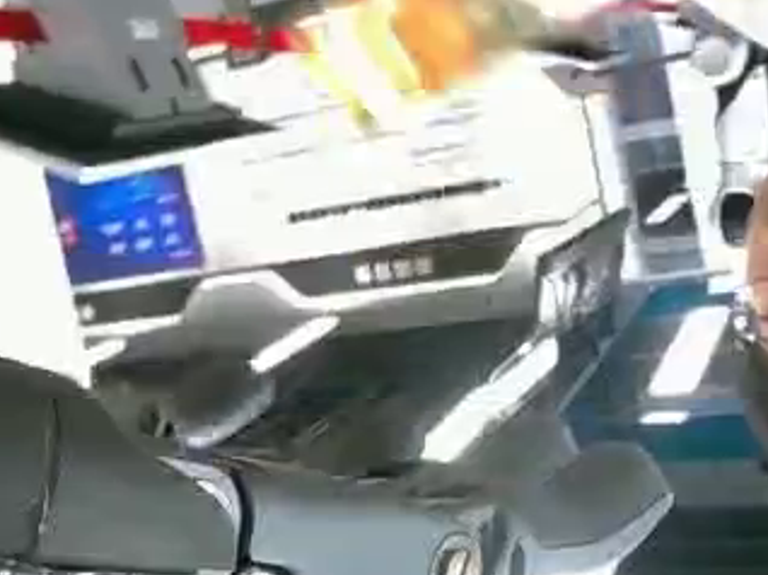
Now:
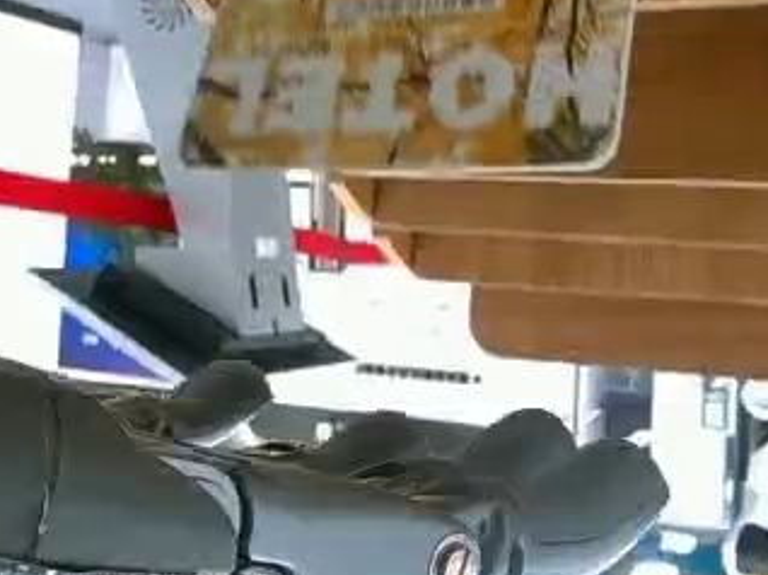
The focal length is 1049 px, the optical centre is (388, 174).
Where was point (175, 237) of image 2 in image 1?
[46, 44]
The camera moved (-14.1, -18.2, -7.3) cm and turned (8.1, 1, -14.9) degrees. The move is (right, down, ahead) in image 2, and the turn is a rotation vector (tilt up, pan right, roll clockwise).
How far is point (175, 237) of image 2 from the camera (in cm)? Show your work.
Same point in image 1: (46, 44)
Lens distortion: small
Corrected for the turn = (46, 44) rotated by (-8.1, -1, 14.9) degrees = (56, 106)
Disparity in y = 106 - 237 = -131 px
Pixels from centre = 106 - 174 = -68 px
Depth = (focal length * move down - pixels from centre * move ahead) / disparity = (1049 * (-18.2) - (-68) * (-7.3)) / (-131) = (-19091.8 - 496.4) / (-131) = -19588.2 / (-131) = 149.5 cm
